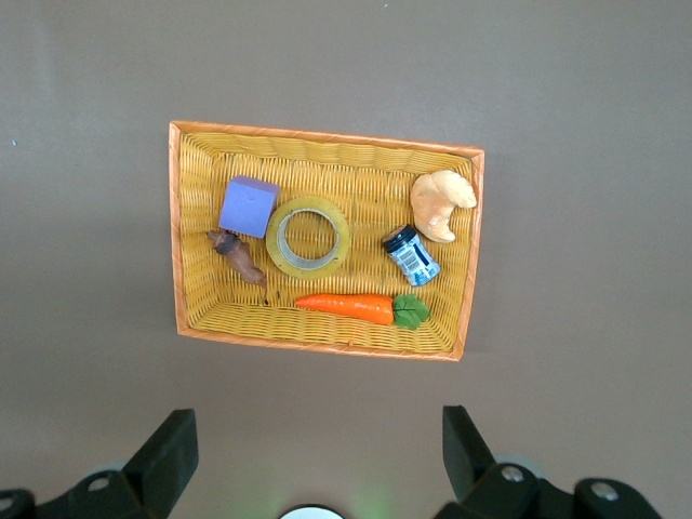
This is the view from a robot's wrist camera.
Is the brown basket seen at (x=366, y=175) less likely than the tape to fit entirely within the robot hand?

yes

Would a photo of the tape taken from the same distance as one of the brown basket seen at (x=366, y=175) show it larger?

no

